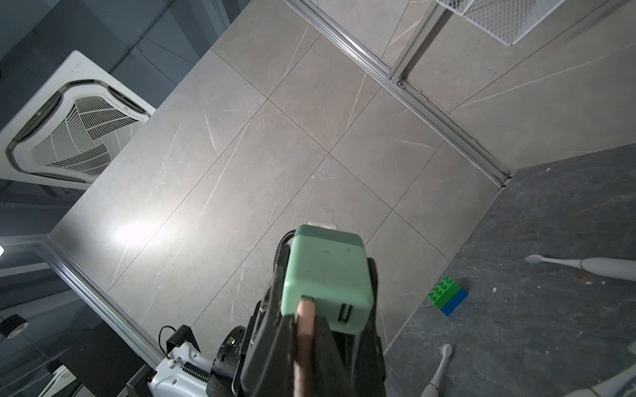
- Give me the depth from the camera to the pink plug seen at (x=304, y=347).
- The pink plug seen at (x=304, y=347) is at a depth of 0.08 meters.
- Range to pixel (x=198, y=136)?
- Relative to the camera, pixel (x=198, y=136) sits at a depth of 0.67 meters.
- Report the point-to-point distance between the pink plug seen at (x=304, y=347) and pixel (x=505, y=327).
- distance from the pink plug seen at (x=304, y=347) to pixel (x=505, y=327) is roughly 0.47 meters
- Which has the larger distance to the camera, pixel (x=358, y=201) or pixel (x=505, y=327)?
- Out of pixel (x=358, y=201) and pixel (x=505, y=327), the one further from the camera is pixel (x=358, y=201).
